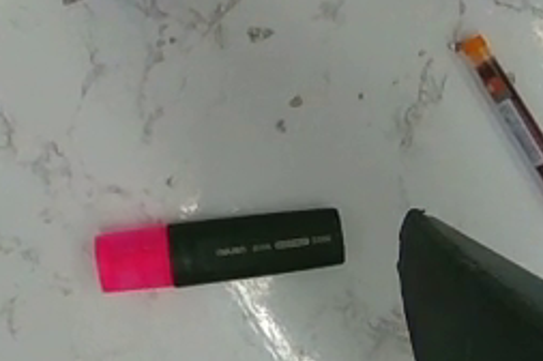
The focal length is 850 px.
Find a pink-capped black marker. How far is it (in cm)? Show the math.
Position in the image: (179, 254)
Edge pixels: (98, 263), (341, 238)
Apparent span = √((341 − 98)² + (263 − 238)²) = 244 px
Actual span ≈ 10.3 cm
Distance from the camera = focal length × actual span / apparent span = 850 × 10.3 / 244 = 35.9 cm
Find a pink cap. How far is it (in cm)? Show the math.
Position in the image: (131, 258)
Edge pixels: (98, 262), (168, 255)
Apparent span = √((168 − 98)² + (262 − 255)²) = 70 px
Actual span ≈ 3.1 cm
Distance from the camera = focal length × actual span / apparent span = 850 × 3.1 / 70 = 37.6 cm
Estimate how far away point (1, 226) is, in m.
0.386
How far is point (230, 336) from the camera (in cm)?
36.9
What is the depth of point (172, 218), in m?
0.373
